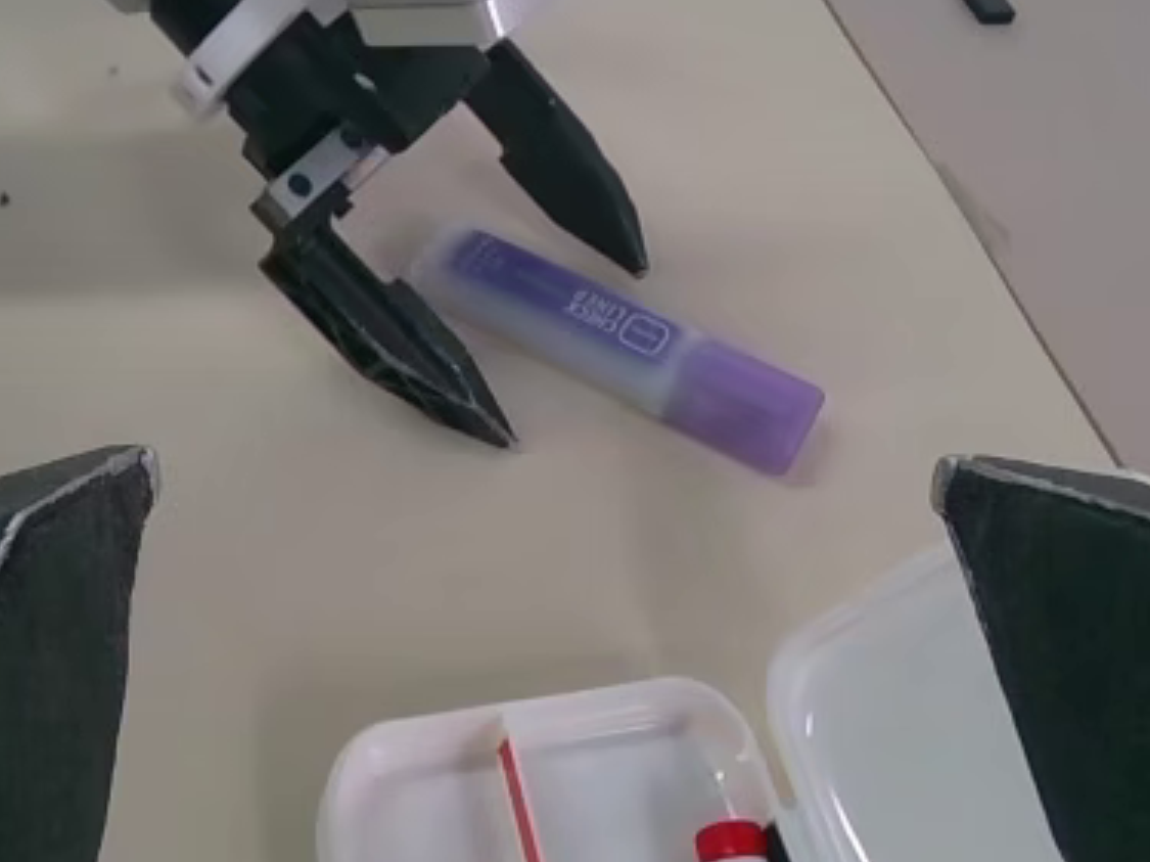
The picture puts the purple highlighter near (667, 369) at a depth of 30.6 centimetres.
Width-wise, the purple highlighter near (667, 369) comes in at 2.3 centimetres.
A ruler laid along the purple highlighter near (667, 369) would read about 10.9 centimetres.
